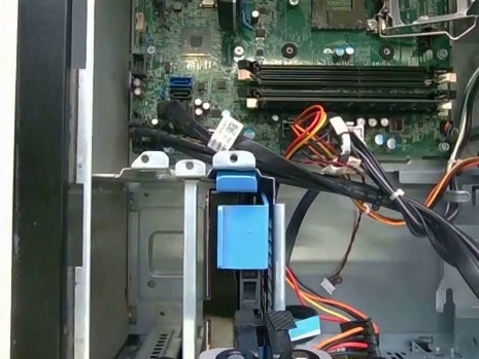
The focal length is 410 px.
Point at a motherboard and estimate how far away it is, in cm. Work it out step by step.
Pixel: (255, 11)
Edge pixels: (133, 32), (449, 42)
Apparent size = sqrt((449 - 133)^2 + (42 - 32)^2) = 316 px
Real size ≈ 24.2 cm
Depth = focal length * real size / apparent size = 410 * 24.2 / 316 = 31.4 cm
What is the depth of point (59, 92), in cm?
15.1
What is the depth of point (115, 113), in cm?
26.3
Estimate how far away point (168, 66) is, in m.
0.308
